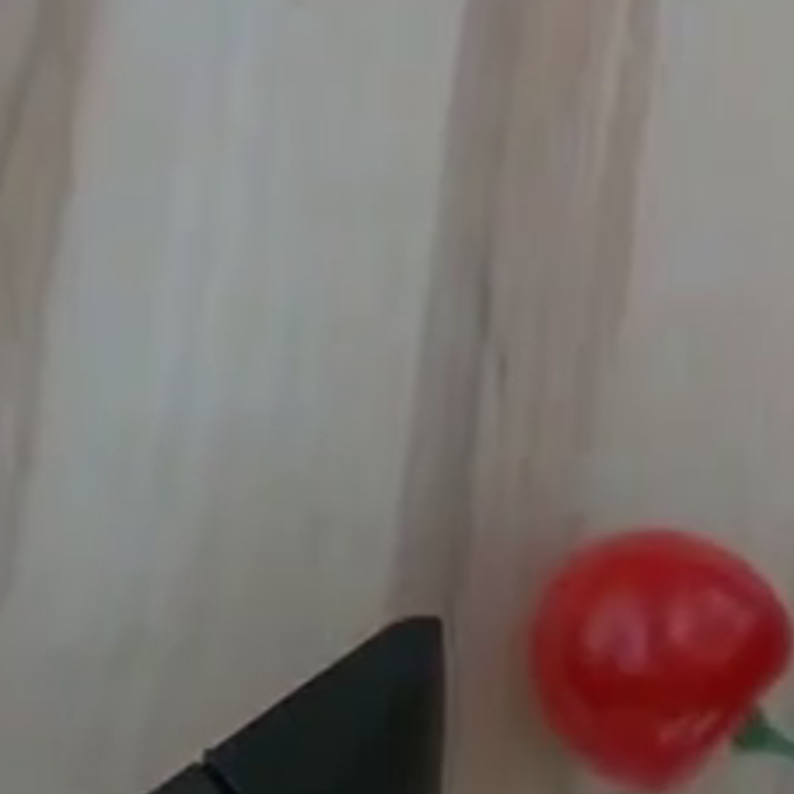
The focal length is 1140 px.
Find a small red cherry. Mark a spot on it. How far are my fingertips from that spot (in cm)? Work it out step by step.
Where the fingertips would meet: pixel (663, 677), depth ≈ 11.0 cm
Small red cherry: pixel (652, 655), depth ≈ 10.8 cm
Ahead = object depth - fingertip depth = 10.8 - 11.0 = -0.2 cm
Right of the fingertips ≈ -0.1 cm
Down from the fingertips ≈ -0.2 cm
Total distance = √(ahead² + right² + down²) = √((-0.2)² + (-0.1)² + (-0.2)²) = 0.3 cm
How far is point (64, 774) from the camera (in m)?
0.11
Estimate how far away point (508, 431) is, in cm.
12.6
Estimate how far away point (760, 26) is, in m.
0.14
